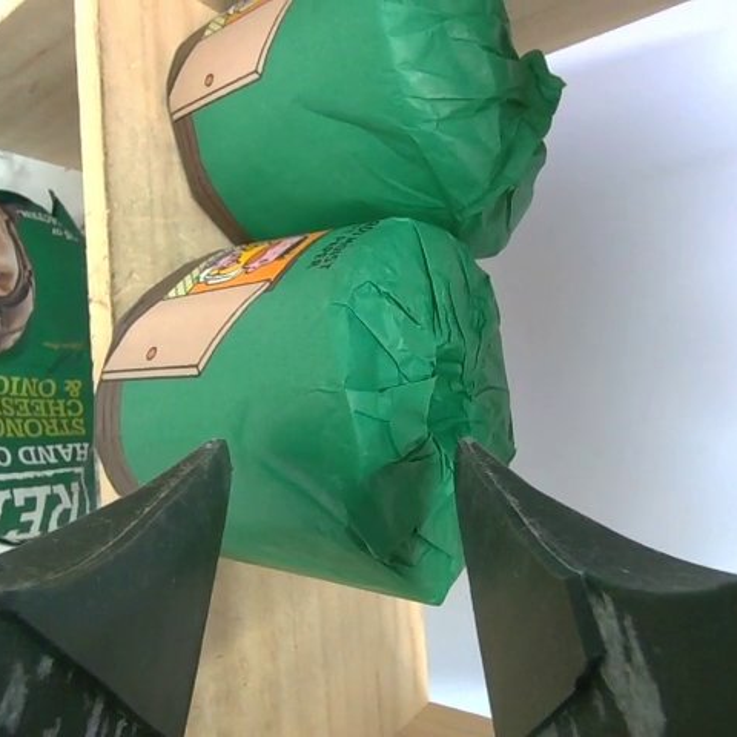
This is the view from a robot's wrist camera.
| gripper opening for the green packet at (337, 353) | 10.3 centimetres. |
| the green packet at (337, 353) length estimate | 14.4 centimetres. |
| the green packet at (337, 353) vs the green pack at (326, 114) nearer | The green packet. |
